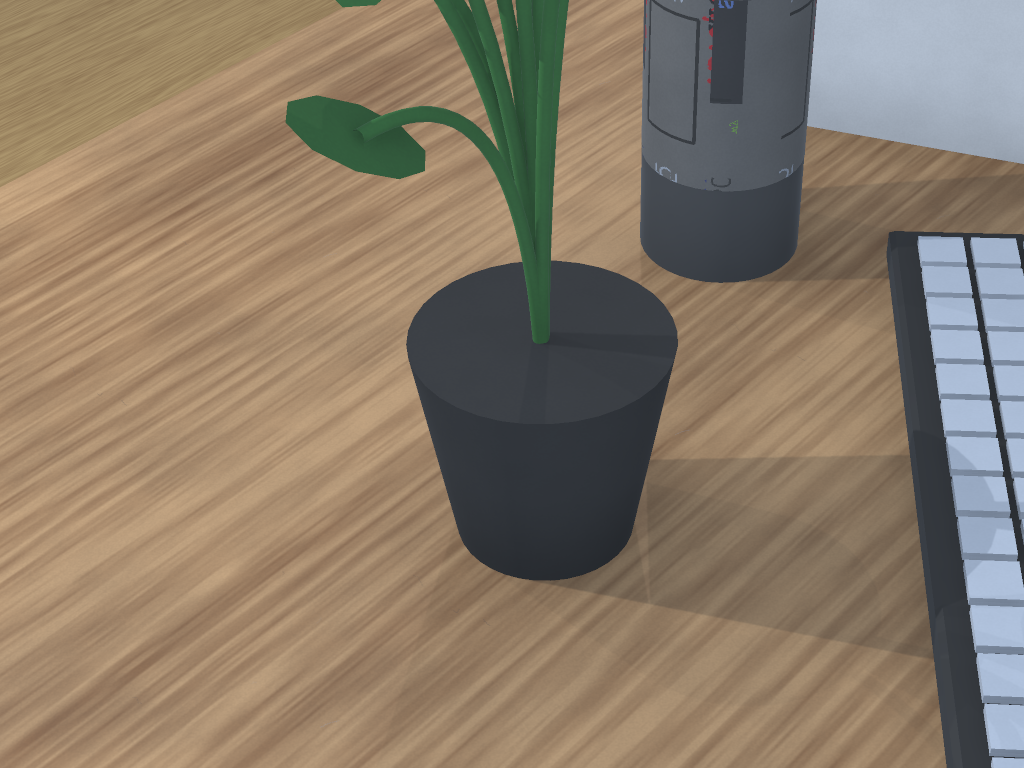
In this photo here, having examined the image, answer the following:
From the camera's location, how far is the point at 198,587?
1.957 feet

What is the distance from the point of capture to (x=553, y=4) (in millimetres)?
475

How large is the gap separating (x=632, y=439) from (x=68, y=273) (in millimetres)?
271

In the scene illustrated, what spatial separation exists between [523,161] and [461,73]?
324mm

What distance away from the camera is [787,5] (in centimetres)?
65.1

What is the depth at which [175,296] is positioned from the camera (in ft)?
2.356

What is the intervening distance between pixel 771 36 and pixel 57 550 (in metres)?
0.291

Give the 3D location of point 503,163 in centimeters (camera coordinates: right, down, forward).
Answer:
(-0.2, -5.9, 51.7)

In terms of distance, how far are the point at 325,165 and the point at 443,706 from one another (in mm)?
300

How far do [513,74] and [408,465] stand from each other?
0.164m

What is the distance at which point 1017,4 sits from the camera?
2.414 ft

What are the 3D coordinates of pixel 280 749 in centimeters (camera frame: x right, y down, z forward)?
(-6.5, 10.3, 54.4)

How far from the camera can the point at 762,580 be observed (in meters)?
0.592

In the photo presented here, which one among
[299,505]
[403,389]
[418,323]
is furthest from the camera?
[403,389]

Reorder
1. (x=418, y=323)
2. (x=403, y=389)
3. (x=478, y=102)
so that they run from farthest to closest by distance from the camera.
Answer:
(x=478, y=102) → (x=403, y=389) → (x=418, y=323)

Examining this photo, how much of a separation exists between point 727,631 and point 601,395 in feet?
0.277

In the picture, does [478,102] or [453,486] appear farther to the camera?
[478,102]

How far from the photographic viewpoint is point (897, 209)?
751 millimetres

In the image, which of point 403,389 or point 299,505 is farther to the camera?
point 403,389

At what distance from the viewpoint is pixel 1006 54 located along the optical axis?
75.0 centimetres

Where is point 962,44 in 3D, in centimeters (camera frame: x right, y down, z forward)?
(17.6, -13.2, 75.4)

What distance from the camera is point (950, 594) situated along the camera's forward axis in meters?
0.566
